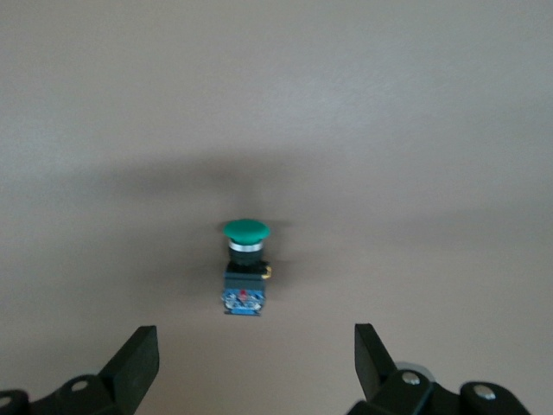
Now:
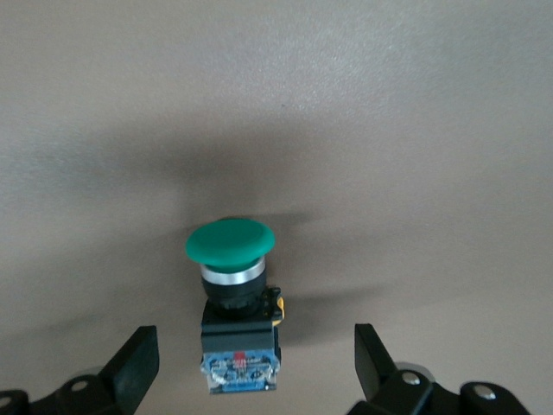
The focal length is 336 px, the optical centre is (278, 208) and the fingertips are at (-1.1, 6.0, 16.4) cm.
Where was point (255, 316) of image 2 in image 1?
[254, 271]
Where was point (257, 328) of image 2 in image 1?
[255, 278]
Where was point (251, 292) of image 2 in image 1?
[254, 257]
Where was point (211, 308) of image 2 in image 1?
[231, 263]
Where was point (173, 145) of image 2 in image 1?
[210, 170]
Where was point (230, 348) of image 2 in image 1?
[238, 287]
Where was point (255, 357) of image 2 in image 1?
[251, 294]
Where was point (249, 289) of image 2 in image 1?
[253, 255]
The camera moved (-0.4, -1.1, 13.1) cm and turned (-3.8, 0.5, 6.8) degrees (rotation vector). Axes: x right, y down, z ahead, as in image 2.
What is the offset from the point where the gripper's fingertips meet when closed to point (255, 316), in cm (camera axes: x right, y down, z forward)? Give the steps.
In image 1: (254, 271)
Lens distortion: small
Without the rotation = (254, 271) rotated by (3.8, -0.5, -6.8) degrees = (258, 251)
Disparity in y = 251 - 316 = -65 px
Pixels from centre = 251 - 208 = 43 px
Depth = (focal length * move down - pixels from centre * move ahead) / disparity = (336 * (-1.1) - 43 * 13.1) / (-65) = (-369.6 - 563.3) / (-65) = -932.9 / (-65) = 14.4 cm
Right of the camera = (x - centre x) * depth / focal length = (255 - 278) * 14.4 / 336 = -1.0 cm
Down from the camera = (y - centre y) * depth / focal length = (316 - 208) * 14.4 / 336 = 4.6 cm
Offset = (right, down, depth) - fingertips = (-1.0, 4.6, 14.4) - (-1.1, 6.0, 16.4) = (0.1, -1.4, -2.0) cm
Is that point where the fingertips would close? maybe
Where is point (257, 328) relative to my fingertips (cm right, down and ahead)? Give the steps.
In image 1: (255, 278)
Lens distortion: small
Without the rotation = (255, 278) rotated by (3.8, -0.5, -6.8) degrees = (259, 257)
Disparity in y = 257 - 328 = -71 px
Pixels from centre = 257 - 208 = 49 px
Depth = (focal length * move down - pixels from centre * move ahead) / disparity = (336 * (-1.1) - 49 * 13.1) / (-71) = (-369.6 - 641.9) / (-71) = -1011.5 / (-71) = 14.2 cm
Right of the camera = (x - centre x) * depth / focal length = (257 - 278) * 14.2 / 336 = -0.9 cm
Down from the camera = (y - centre y) * depth / focal length = (328 - 208) * 14.2 / 336 = 5.1 cm
Offset = (right, down, depth) - fingertips = (-0.9, 5.1, 14.2) - (-1.1, 6.0, 16.4) = (0.2, -0.9, -2.2) cm
Is that point where the fingertips would close? maybe
